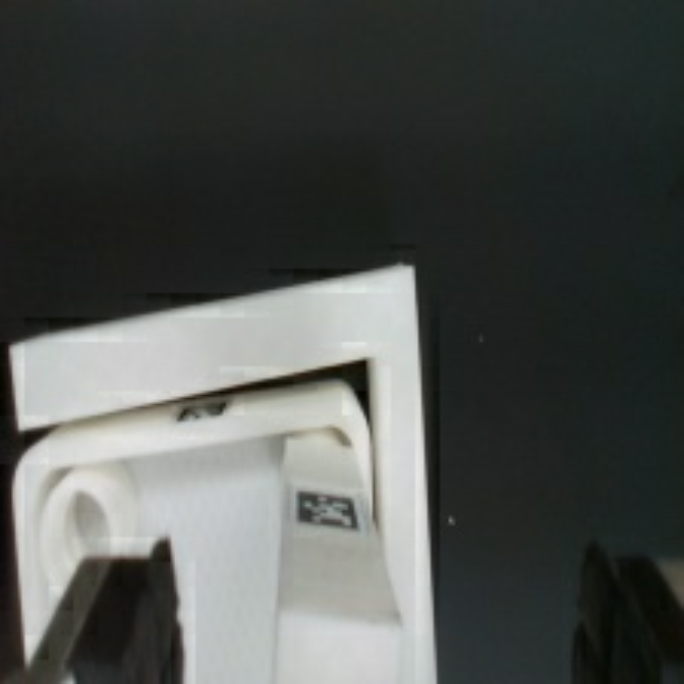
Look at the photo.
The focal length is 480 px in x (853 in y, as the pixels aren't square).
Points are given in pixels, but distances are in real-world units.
The straight-line distance between the point at column 639, row 322 and the point at column 560, row 432 is 5.3 cm.
The segment joining the point at column 645, row 68 and the point at column 19, row 129 has a length of 30.3 cm.
Measured point to point, the point at column 187, row 316 and the point at column 233, row 297 are 2.9 cm apart.
The depth at the point at column 187, row 316 is 20.7 cm.
The photo places the point at column 233, row 297 at a depth of 23.2 cm.
Between the point at column 560, row 432 and the point at column 312, row 416, the one that lies farther from the camera is the point at column 560, row 432.
